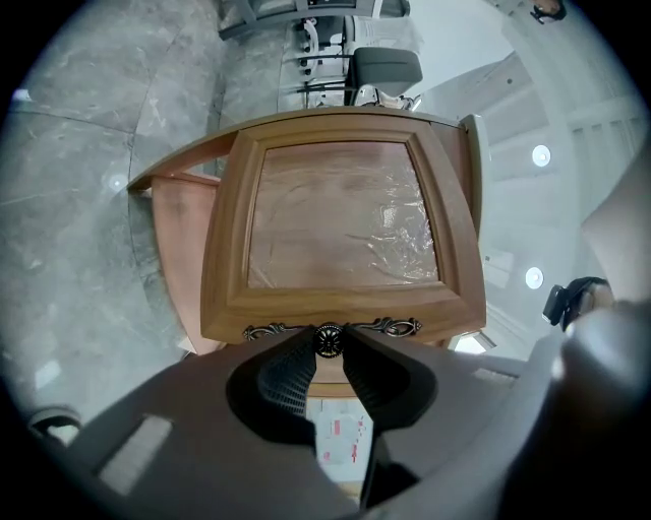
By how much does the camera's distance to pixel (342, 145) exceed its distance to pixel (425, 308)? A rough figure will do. ~38 mm.
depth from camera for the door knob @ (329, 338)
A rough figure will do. ~99 mm.
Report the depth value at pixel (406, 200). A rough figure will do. ~144 mm.
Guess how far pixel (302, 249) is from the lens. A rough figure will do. ~139 mm.
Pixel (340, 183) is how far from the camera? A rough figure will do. ~150 mm.
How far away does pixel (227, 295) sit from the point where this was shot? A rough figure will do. ~130 mm.
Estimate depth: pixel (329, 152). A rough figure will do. ~157 mm.
